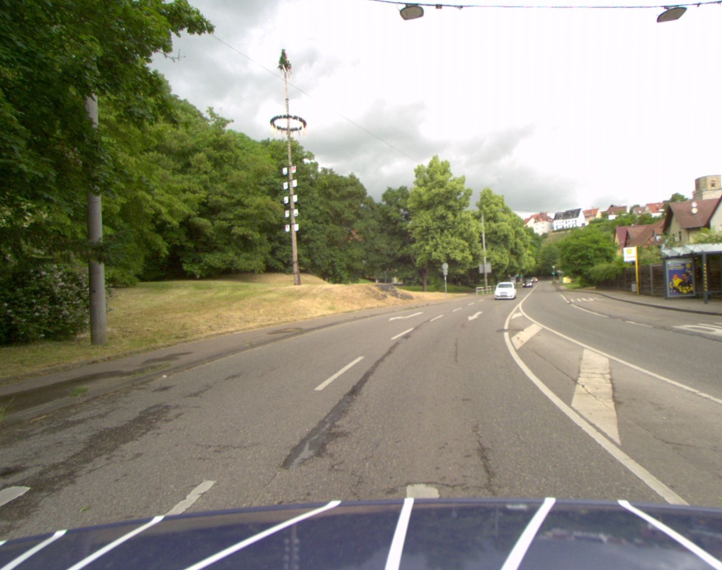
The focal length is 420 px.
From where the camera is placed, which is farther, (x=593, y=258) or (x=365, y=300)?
(x=593, y=258)

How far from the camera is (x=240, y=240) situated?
41.7 m

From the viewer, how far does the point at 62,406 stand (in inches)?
259

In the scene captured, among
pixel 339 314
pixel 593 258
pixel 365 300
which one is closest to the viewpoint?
pixel 339 314

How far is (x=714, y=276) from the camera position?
62.6 ft

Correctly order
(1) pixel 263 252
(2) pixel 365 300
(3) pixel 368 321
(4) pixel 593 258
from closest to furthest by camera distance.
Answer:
(3) pixel 368 321
(2) pixel 365 300
(1) pixel 263 252
(4) pixel 593 258

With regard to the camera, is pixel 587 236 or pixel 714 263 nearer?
pixel 714 263

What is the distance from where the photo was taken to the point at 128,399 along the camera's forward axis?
281 inches

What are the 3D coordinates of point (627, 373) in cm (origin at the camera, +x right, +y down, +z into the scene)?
(474, 156, 684)

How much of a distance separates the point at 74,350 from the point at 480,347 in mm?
10188

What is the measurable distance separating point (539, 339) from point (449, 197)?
112 feet

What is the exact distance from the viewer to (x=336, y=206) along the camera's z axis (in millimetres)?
59749

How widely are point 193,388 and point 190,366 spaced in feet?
5.39

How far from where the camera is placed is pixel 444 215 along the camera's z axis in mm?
46378

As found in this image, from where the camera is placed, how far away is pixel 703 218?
4297 cm

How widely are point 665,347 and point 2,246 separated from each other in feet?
44.4

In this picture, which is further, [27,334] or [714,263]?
[714,263]

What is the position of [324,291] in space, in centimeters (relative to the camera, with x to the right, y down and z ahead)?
(-221, 46, 2757)

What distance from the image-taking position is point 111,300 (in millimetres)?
12981

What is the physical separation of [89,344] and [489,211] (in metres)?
54.4

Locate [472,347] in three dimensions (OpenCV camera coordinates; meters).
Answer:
(2.93, 1.62, 10.50)

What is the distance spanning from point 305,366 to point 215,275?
3371cm

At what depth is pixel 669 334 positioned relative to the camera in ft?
36.2
